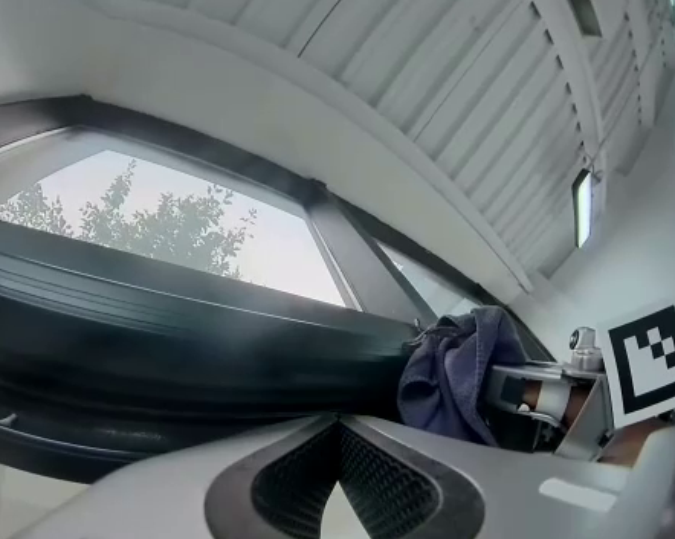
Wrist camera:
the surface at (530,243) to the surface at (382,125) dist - 2.275 metres.
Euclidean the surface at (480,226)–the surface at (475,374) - 1.696 metres.
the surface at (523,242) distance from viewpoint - 2.084 metres.
